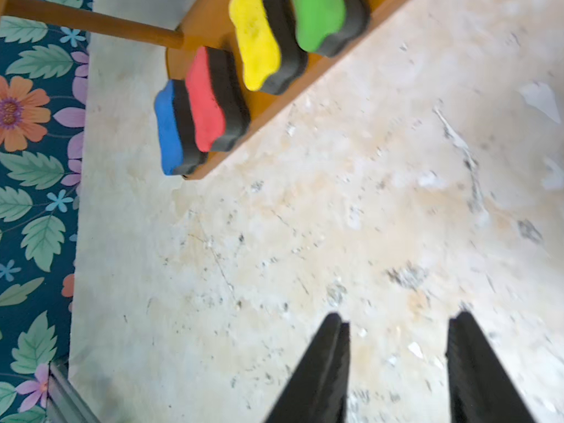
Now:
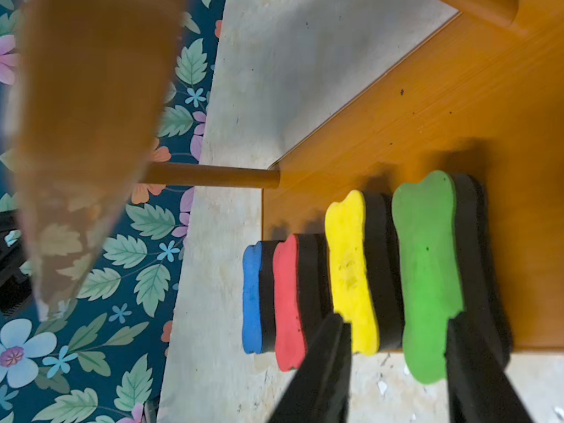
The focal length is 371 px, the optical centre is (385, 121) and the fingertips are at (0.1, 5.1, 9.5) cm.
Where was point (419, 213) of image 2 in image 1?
out of view
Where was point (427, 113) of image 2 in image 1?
out of view
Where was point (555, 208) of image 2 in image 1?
out of view
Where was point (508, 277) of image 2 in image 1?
out of view
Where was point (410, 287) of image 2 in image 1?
out of view
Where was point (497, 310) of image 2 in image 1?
out of view
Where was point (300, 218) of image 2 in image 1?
[208, 42]
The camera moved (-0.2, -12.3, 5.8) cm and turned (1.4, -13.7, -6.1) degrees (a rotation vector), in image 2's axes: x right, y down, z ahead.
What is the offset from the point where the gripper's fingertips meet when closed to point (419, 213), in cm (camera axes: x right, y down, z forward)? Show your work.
Same point in image 1: out of view, so can't triangulate
Depth ≈ 15.4 cm
Right of the camera ≈ 1.4 cm
Down from the camera ≈ 3.6 cm
Offset = (right, down, depth) - fingertips = (1.4, 3.6, 15.4) - (0.1, 5.1, 9.5) = (1.3, -1.5, 5.9) cm
Between the fingers? no
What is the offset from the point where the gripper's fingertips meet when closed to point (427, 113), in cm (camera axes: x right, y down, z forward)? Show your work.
Same point in image 1: out of view, so can't triangulate
Depth ≈ 19.0 cm
Right of the camera = (x - centre x) · depth / focal length = (427 - 385) · 19.0 / 371 = 2.2 cm
Down from the camera = (y - centre y) · depth / focal length = (113 - 121) · 19.0 / 371 = -0.4 cm
Offset = (right, down, depth) - fingertips = (2.2, -0.4, 19.0) - (0.1, 5.1, 9.5) = (2.1, -5.5, 9.5) cm
Between the fingers? no
